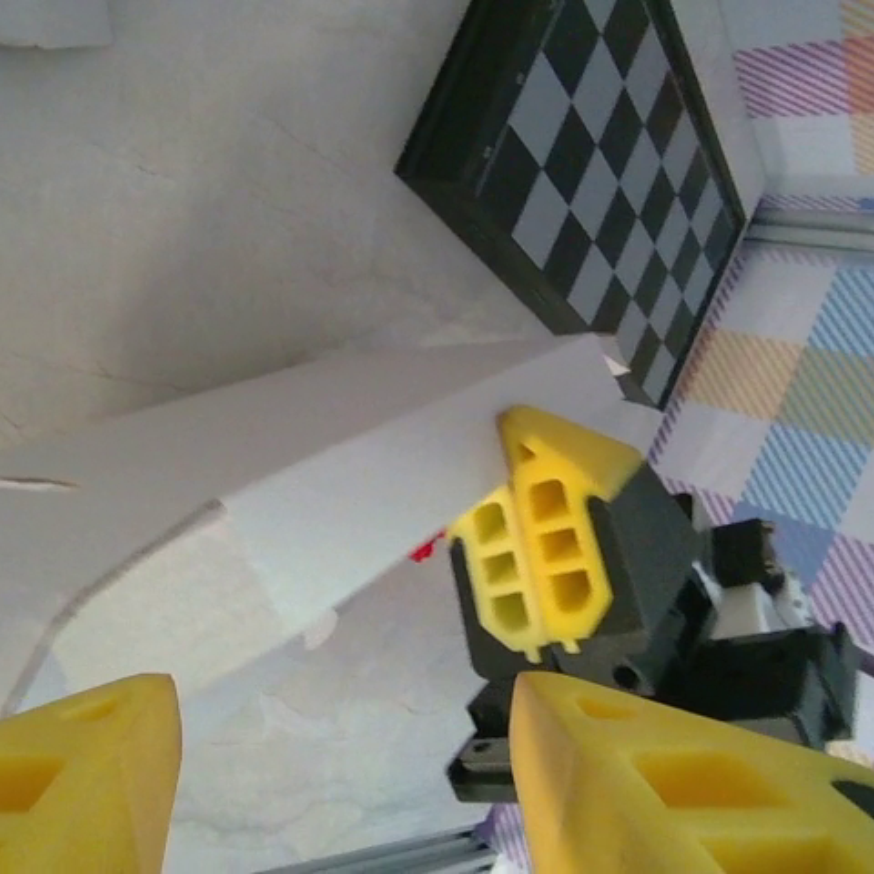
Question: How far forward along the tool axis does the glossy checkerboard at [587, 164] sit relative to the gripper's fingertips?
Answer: 36 cm ahead.

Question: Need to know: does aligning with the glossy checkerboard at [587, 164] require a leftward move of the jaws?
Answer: No.

